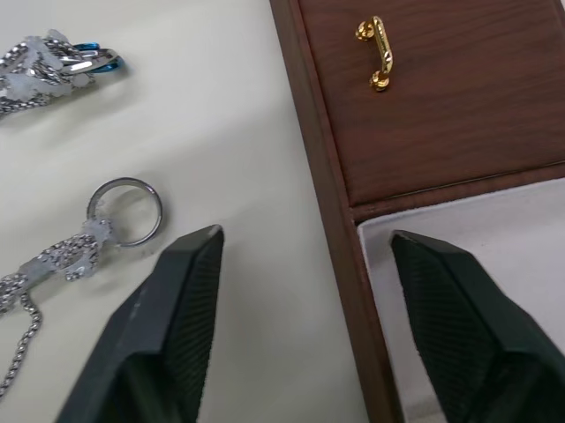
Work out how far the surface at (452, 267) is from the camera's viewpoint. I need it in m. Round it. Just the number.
0.07
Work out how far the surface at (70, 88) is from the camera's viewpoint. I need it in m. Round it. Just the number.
0.11
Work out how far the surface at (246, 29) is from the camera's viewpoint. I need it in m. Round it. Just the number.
0.13
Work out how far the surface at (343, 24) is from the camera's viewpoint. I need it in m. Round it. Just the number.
0.11
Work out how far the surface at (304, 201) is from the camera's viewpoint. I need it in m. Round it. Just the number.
0.11
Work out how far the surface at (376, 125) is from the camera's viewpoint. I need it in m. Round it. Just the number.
0.10
